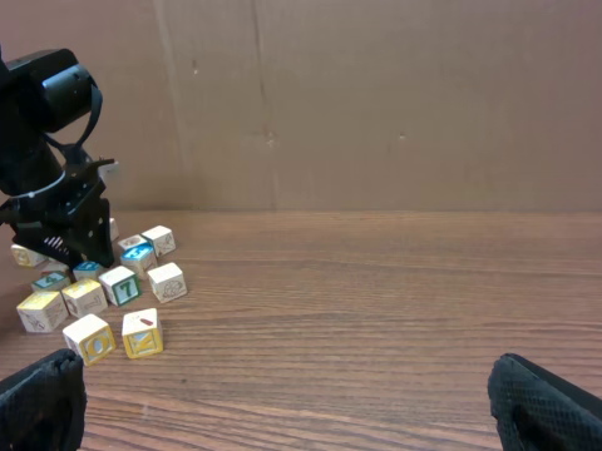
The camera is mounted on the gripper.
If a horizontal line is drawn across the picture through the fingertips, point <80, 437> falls below it.
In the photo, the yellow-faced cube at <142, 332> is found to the left of the gripper.
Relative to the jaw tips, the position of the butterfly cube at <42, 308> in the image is higher.
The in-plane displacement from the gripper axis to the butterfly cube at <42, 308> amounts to 0.256 m to the left and 0.175 m down.
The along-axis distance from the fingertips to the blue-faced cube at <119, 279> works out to 0.303 m.
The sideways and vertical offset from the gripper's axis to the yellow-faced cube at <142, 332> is 0.139 m to the left and 0.168 m down.
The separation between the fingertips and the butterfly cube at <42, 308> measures 0.404 m.
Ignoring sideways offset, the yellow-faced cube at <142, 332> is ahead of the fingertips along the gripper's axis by 0.217 m.
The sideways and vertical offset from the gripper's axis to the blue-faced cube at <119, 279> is 0.194 m to the left and 0.168 m down.
